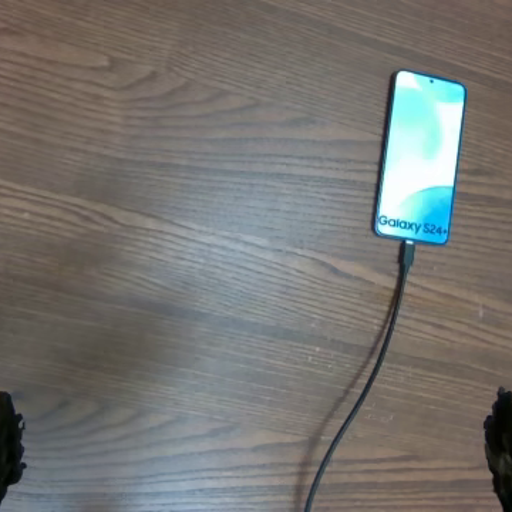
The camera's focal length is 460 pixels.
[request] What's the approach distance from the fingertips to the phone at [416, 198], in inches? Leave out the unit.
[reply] 13.3
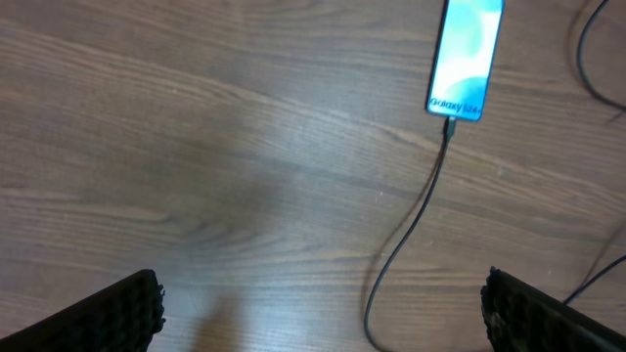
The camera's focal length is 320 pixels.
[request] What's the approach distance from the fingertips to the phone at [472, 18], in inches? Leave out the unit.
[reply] 14.4
